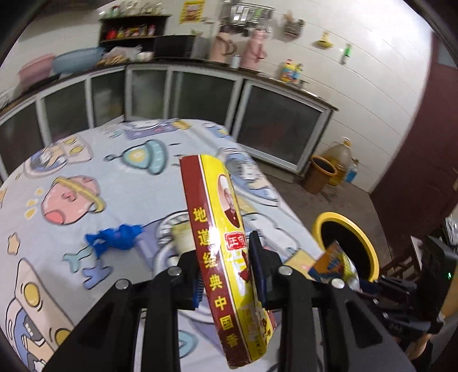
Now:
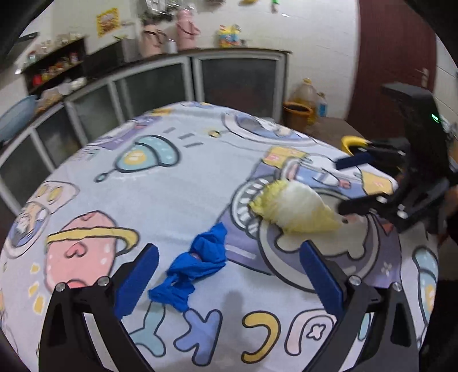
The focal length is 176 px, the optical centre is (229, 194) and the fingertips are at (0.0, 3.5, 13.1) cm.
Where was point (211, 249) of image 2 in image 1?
[123, 234]
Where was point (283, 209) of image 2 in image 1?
[183, 240]
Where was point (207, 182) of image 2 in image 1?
[163, 197]
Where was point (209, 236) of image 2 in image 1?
[128, 227]
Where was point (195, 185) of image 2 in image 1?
[155, 196]
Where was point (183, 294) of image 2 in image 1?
[99, 248]
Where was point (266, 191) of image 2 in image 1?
[187, 223]
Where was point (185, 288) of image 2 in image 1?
[104, 246]
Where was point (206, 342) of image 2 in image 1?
[95, 279]
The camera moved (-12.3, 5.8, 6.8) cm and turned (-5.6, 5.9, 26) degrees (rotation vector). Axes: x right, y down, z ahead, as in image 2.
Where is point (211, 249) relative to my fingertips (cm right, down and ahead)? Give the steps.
Same point in image 1: (123, 234)
Lens distortion: too large to triangulate
Estimated depth ≈ 14.5 cm
Right of the camera ≈ -1.5 cm
Down from the camera ≈ 4.7 cm
From the fingertips = (right, down, depth) - fingertips = (-1.5, 4.7, 14.5) - (0.0, 3.5, 13.1) = (-1.5, 1.2, 1.4) cm
Between the fingers? maybe
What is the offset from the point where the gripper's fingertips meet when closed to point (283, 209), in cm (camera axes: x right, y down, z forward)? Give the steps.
Same point in image 1: (183, 240)
Lens distortion: small
With the camera's turn undone = (183, 240) rotated by (5.6, -5.9, -26) degrees = (186, 243)
Disparity in x = 186 - 283 = -97 px
Pixels from centre = 186 - 229 = -43 px
Depth = (focal length × move right - pixels from centre × move ahead) / disparity = (176 × (-12.3) - (-43) × 6.8) / (-97) = (-2164.8 - (-292.4)) / (-97) = -1872.4 / (-97) = 19.3 cm
Right of the camera ≈ 6.1 cm
Down from the camera ≈ 1.6 cm
From the fingertips = (right, down, depth) - fingertips = (6.1, 1.6, 19.3) - (0.0, 3.5, 13.1) = (6.1, -1.9, 6.2) cm
Between the fingers? no
